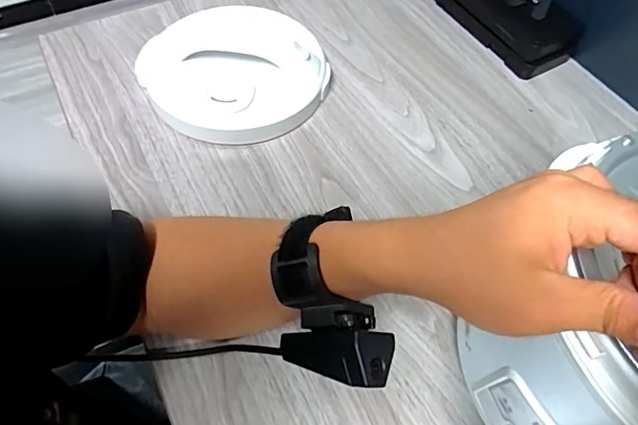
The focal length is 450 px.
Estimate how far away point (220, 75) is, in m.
0.494
